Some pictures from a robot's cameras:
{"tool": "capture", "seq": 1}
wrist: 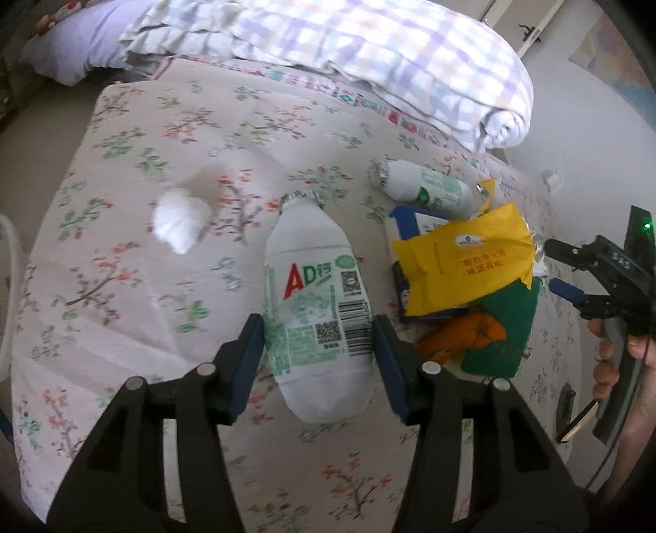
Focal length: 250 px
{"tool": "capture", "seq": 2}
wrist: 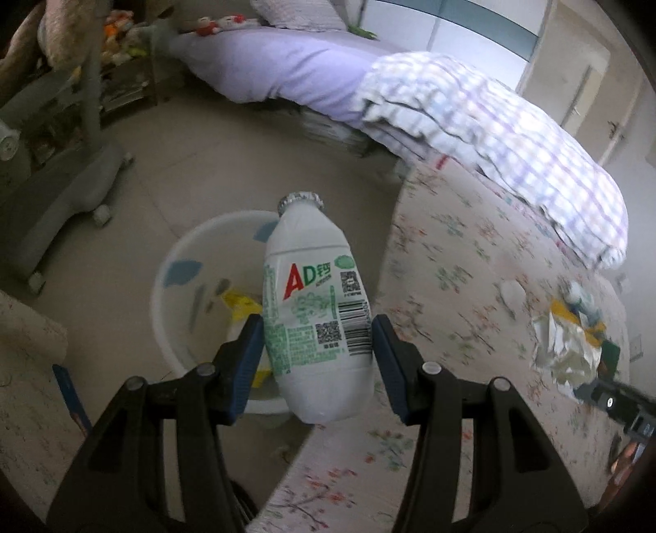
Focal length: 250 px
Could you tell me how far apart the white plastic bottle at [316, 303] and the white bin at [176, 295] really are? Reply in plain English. ~6.8 in
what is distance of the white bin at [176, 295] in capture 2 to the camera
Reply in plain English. That's 8.5 in.
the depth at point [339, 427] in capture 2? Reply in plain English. Close to 6.1 in.
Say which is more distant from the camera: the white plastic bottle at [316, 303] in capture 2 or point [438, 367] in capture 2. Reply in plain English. My answer is the white plastic bottle at [316, 303] in capture 2.
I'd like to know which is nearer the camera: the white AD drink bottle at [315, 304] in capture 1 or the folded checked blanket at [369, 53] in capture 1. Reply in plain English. The white AD drink bottle.
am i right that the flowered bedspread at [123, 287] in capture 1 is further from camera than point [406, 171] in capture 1 No.
